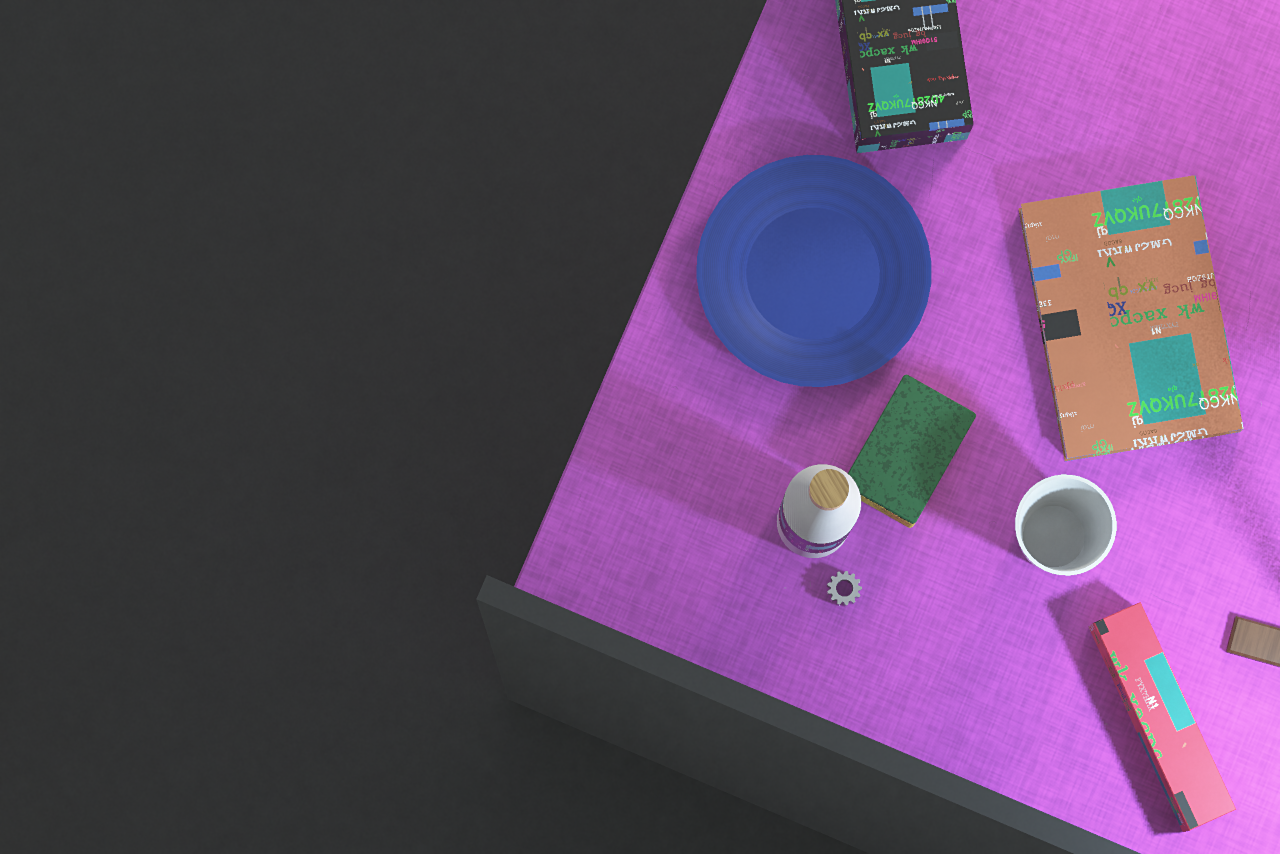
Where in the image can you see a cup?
(1065, 525)

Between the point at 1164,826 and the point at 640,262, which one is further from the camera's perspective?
the point at 640,262

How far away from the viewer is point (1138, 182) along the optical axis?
340.8 centimetres

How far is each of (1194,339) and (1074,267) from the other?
11.4 centimetres

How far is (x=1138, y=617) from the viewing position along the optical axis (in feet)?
10.894

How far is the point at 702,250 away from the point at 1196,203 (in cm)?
40.7

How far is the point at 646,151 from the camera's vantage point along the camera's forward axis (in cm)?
434.7

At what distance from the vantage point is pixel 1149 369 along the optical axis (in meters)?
3.366

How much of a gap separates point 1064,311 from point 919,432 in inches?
6.25

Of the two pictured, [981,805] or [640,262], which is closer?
[981,805]

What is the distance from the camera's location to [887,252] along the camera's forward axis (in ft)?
11.121

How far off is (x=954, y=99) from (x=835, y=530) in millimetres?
386

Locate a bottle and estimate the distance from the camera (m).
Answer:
(818, 511), 3.172 m

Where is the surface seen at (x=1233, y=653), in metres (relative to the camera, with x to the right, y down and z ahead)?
(0.481, 0.184, 3.347)

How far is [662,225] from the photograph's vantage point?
433.7 centimetres

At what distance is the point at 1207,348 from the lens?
3.369 m

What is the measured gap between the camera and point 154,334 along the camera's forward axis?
431.6cm

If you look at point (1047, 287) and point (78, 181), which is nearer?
point (1047, 287)

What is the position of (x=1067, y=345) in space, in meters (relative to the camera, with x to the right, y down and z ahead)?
(0.348, -0.066, 3.368)
